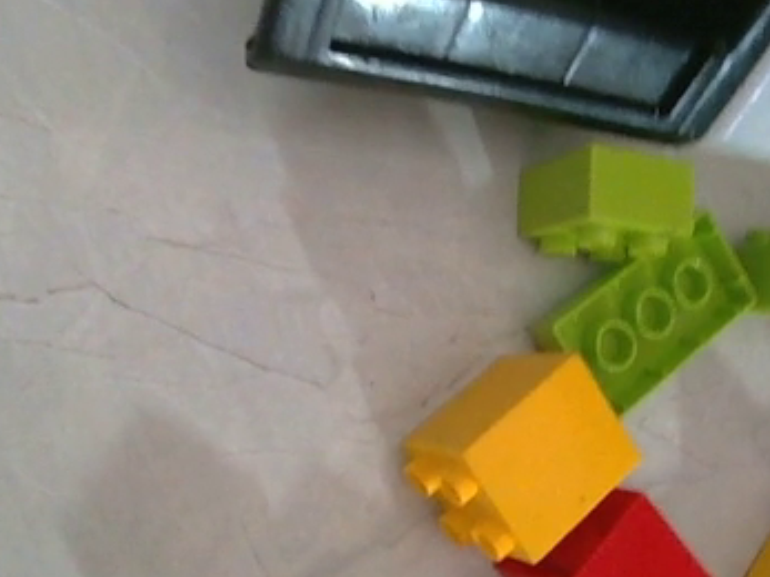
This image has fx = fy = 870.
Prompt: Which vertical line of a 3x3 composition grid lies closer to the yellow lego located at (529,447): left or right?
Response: Right.

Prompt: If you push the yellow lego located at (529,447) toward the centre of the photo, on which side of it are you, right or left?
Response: Right.

